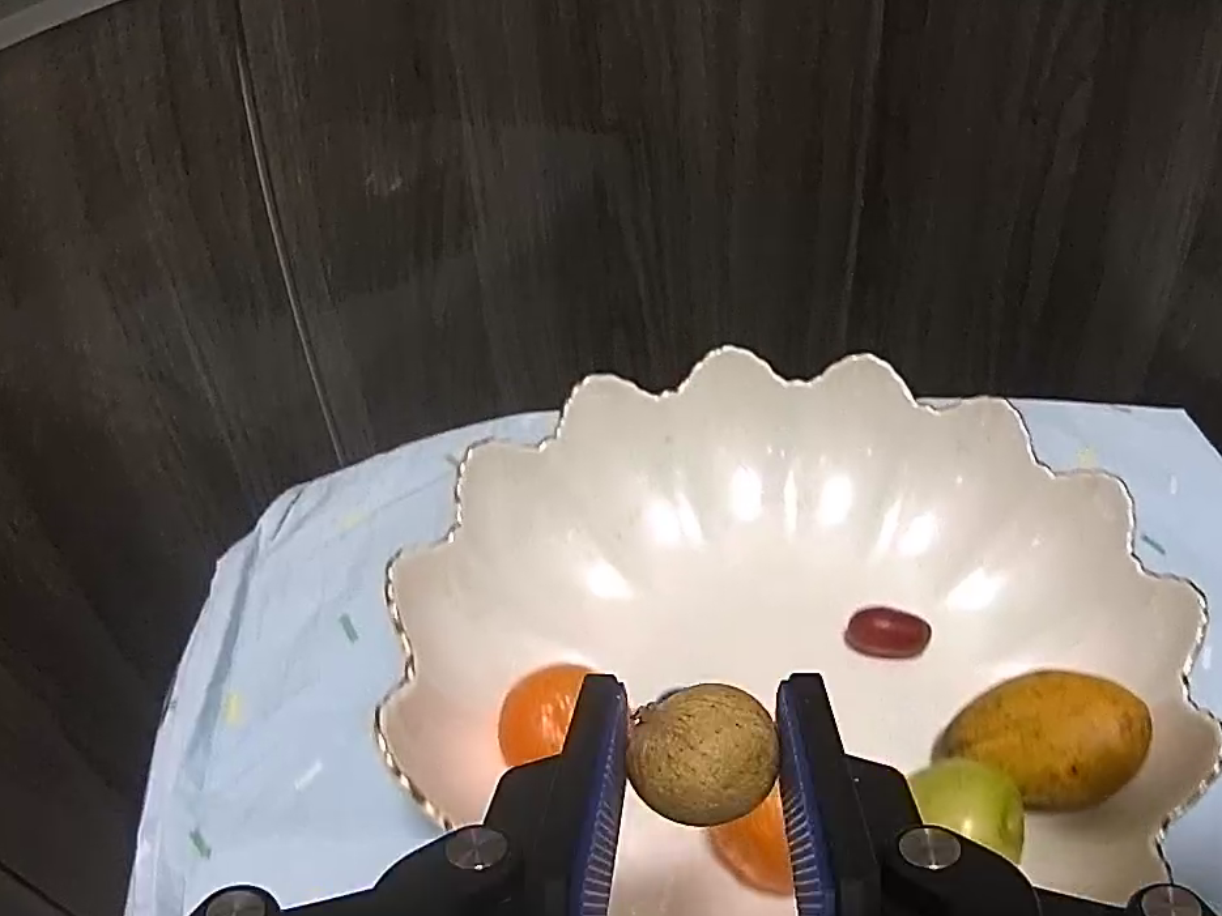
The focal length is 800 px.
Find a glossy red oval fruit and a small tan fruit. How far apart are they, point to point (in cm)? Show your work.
Glossy red oval fruit: pixel (894, 634), depth ≈ 29.7 cm
Small tan fruit: pixel (706, 740), depth ≈ 10.5 cm
Offset across the image ≈ 7.6 cm
Depth offset = 29.7 - 10.5 = 19.2 cm
Straight-line distance = sqrt(offset across the image^2 + depth offset^2) = sqrt(7.6^2 + 19.2^2) = 20.6 cm
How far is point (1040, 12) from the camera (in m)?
0.41
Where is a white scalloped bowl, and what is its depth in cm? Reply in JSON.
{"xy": [706, 528], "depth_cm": 34.1}
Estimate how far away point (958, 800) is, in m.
0.21
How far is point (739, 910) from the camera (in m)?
0.23
